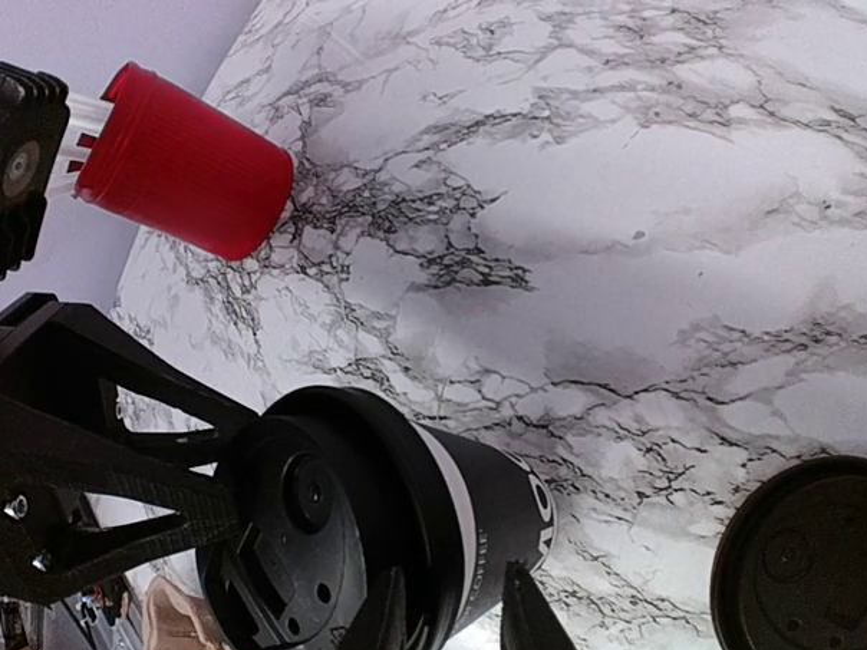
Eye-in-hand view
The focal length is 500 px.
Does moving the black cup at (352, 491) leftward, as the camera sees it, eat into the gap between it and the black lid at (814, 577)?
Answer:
no
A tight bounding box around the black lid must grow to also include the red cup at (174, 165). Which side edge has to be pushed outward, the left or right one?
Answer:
left
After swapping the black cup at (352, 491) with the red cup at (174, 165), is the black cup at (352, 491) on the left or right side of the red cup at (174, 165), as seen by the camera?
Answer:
left
